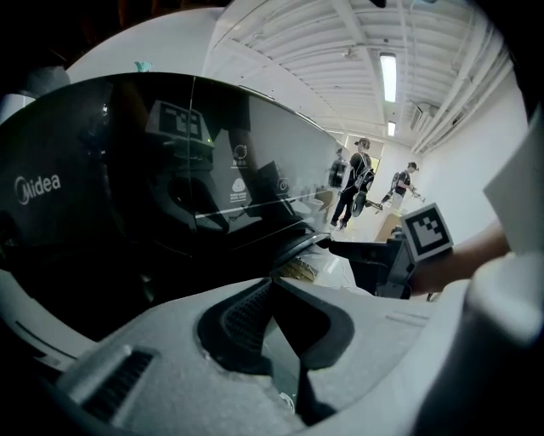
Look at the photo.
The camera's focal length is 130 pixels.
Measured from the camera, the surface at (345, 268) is 1448 millimetres away.
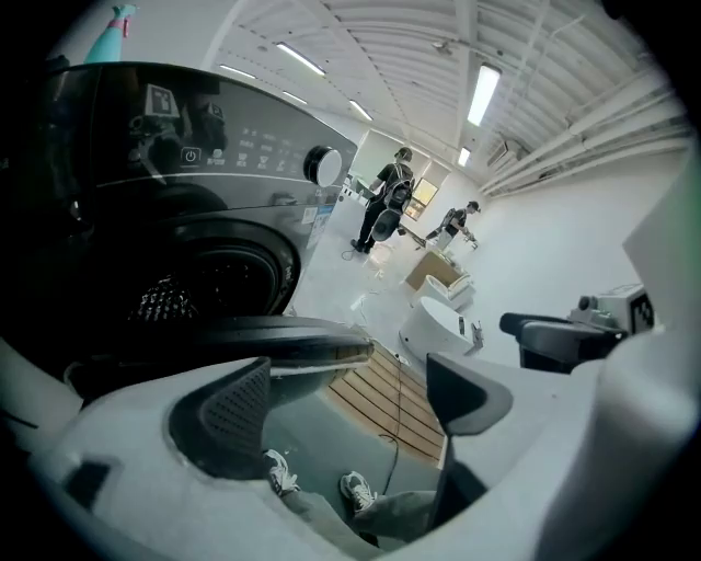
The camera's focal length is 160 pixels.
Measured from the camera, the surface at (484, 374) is 66 millimetres away.
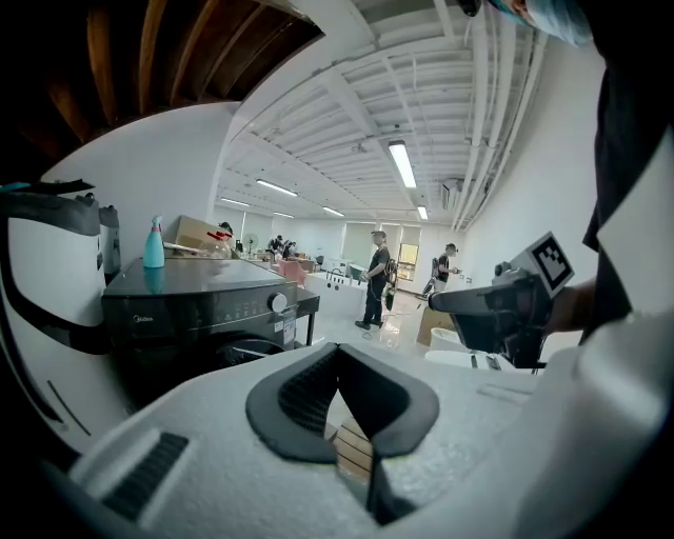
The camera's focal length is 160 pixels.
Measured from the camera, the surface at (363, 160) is 2511 millimetres away.
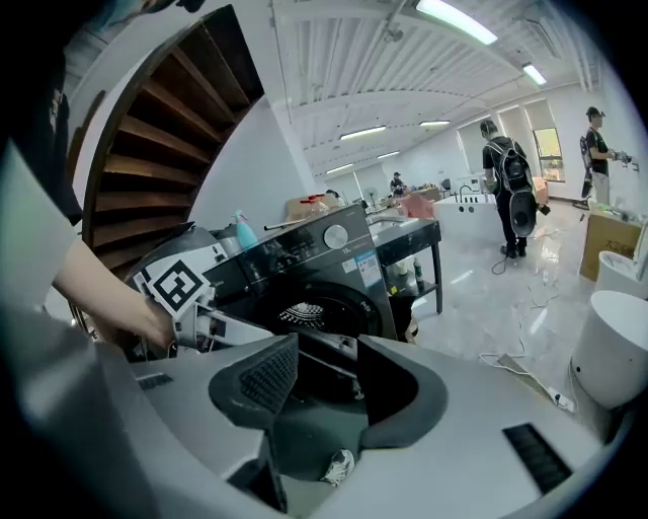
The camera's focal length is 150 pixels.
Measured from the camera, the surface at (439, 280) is 1046 millimetres away.
